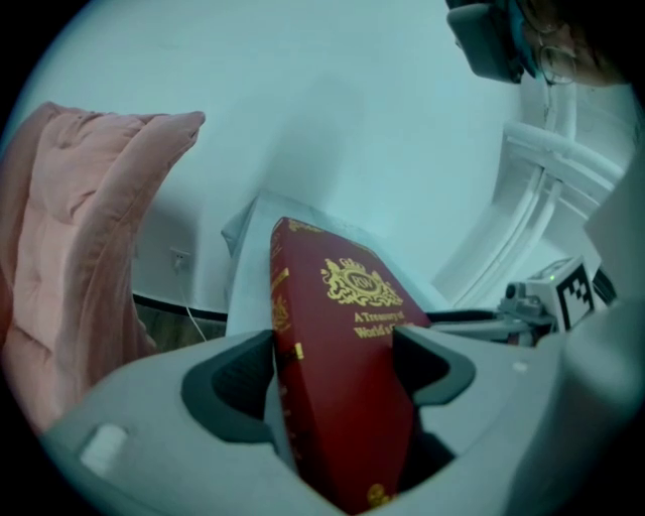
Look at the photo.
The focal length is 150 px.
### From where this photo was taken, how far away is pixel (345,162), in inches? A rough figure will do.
18 in.

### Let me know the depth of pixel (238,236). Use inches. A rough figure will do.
19 in.

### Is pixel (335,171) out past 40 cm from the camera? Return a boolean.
True

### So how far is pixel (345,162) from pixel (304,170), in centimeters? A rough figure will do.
14 cm.

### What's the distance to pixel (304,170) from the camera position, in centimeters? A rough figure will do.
44 cm.

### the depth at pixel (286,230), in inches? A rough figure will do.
6 in.

